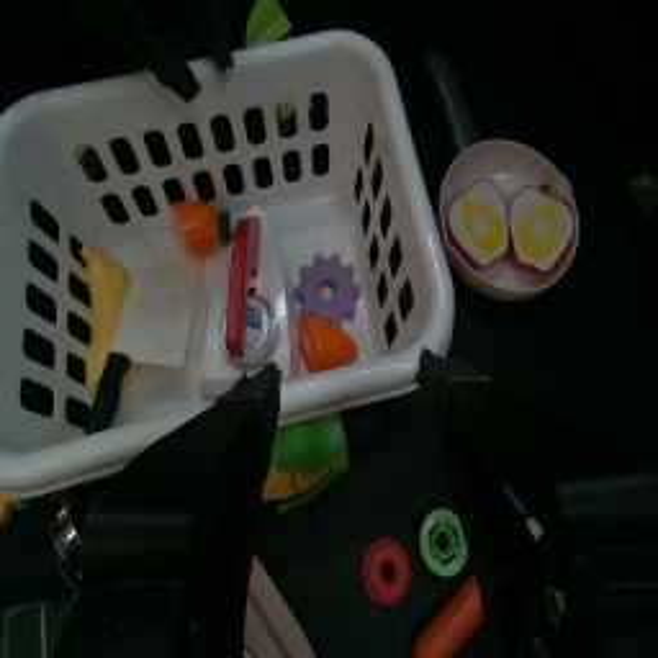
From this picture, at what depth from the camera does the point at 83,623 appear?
67 mm

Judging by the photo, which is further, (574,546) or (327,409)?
(327,409)

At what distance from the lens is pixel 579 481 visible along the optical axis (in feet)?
0.238

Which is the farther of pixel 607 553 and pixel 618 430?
pixel 618 430

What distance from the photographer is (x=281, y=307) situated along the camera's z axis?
0.317m

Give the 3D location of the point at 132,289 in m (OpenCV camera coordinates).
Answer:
(-0.162, -0.023, 0.328)

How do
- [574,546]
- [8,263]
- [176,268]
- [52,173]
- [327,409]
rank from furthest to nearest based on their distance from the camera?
1. [176,268]
2. [52,173]
3. [8,263]
4. [327,409]
5. [574,546]

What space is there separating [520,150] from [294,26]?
0.866ft

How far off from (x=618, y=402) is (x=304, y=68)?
31.4 cm

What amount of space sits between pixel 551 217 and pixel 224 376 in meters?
0.287

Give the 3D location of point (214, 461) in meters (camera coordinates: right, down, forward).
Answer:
(-0.025, 0.021, 0.085)

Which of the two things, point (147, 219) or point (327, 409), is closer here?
point (327, 409)

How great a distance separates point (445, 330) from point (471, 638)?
170mm

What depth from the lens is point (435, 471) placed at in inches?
12.17

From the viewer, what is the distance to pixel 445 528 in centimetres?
28.8

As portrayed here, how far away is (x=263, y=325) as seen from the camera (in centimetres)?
30.2

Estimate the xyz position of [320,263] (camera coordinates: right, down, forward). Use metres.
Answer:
(-0.010, -0.040, 0.345)

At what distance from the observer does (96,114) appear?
11.02 inches

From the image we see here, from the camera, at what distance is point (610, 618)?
64 mm

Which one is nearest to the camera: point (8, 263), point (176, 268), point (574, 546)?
point (574, 546)

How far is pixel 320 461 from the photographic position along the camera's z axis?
0.277 m

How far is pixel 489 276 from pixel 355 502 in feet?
0.593

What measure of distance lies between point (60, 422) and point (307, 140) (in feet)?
0.776
